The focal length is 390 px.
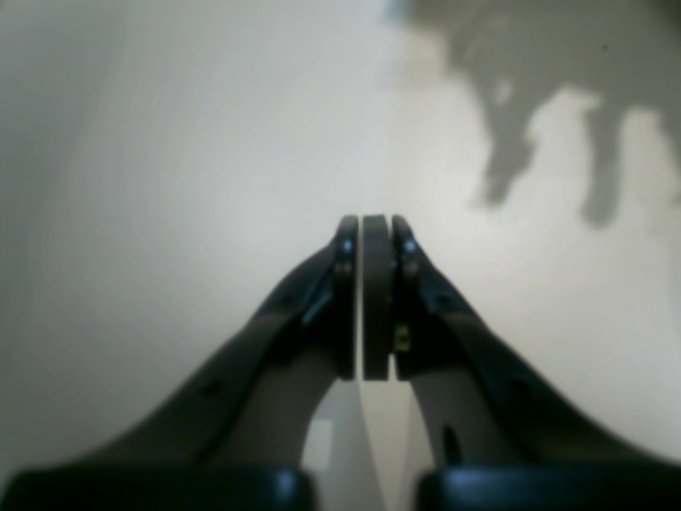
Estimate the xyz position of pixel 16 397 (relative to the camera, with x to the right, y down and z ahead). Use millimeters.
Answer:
(-164, 72, 207)

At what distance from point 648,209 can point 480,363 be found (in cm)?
15.5

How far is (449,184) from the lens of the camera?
181 millimetres

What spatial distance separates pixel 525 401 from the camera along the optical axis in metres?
0.06

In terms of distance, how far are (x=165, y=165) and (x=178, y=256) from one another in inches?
1.99

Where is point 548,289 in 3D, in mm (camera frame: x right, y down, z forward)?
(93, 15, 164)

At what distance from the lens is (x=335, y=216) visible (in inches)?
7.48

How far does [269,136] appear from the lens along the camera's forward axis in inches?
8.05

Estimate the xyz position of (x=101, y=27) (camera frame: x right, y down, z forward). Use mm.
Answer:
(-140, -134, 237)

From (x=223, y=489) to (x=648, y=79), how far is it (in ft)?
0.76

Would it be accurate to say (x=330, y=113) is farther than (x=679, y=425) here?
Yes

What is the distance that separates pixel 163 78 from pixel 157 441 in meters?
0.22

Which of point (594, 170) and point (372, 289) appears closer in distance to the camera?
point (372, 289)

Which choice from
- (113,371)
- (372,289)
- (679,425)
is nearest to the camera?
(372,289)

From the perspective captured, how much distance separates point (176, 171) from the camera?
0.21 m

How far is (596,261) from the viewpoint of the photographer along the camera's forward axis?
162 millimetres

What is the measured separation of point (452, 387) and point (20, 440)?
0.764ft

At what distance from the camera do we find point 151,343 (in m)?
0.20

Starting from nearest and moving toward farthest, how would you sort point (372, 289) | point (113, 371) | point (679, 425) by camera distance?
1. point (372, 289)
2. point (679, 425)
3. point (113, 371)

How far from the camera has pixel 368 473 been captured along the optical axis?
0.546 feet

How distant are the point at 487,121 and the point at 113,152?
19.9 centimetres

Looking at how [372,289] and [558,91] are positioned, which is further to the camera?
[558,91]

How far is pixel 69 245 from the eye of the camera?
0.22 metres
